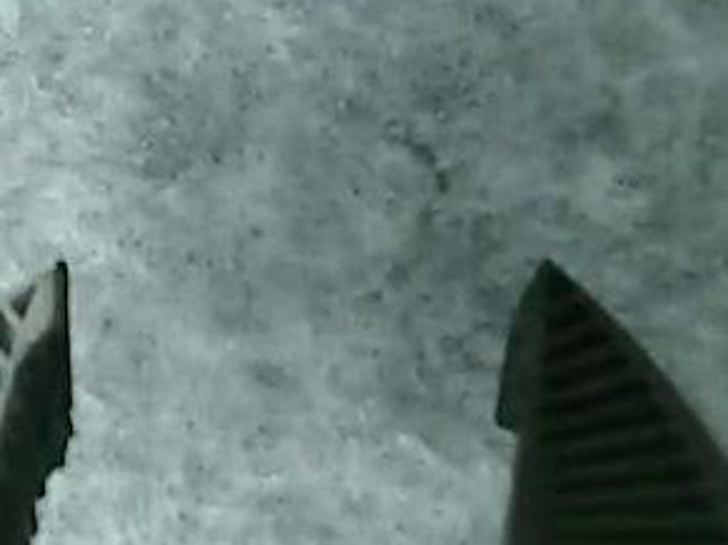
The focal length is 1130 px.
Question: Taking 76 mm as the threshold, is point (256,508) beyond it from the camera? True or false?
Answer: True.

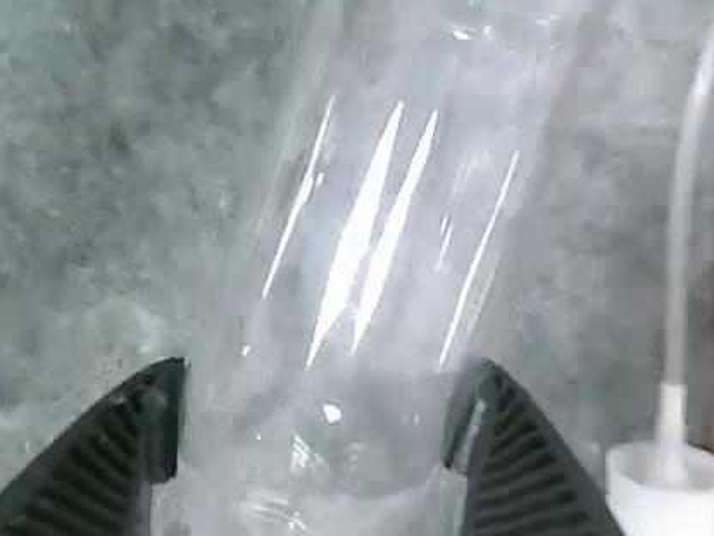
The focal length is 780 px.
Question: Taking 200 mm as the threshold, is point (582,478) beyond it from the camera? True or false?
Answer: False.

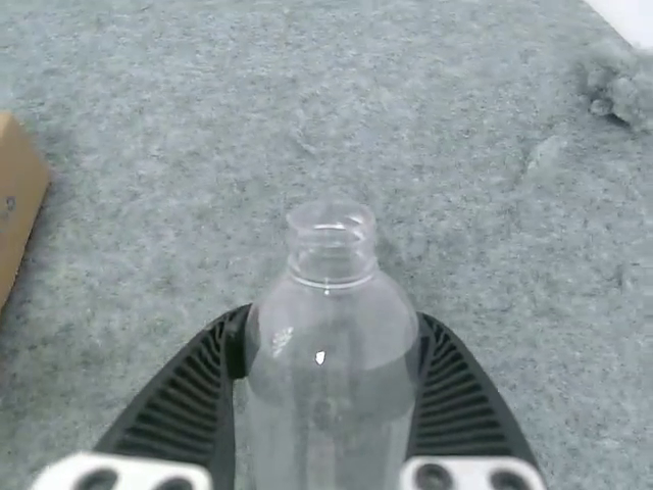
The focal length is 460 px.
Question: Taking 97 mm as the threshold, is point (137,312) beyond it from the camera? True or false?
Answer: True.

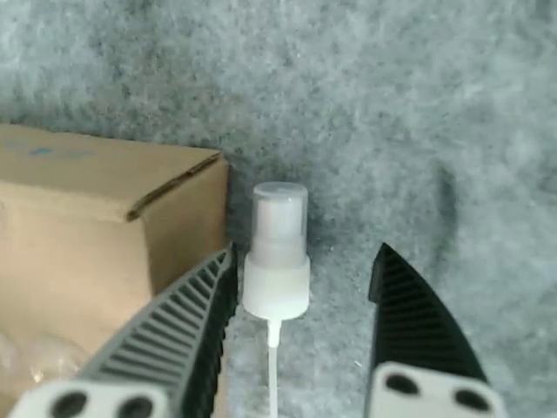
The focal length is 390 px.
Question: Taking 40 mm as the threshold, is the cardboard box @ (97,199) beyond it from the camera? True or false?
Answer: True.

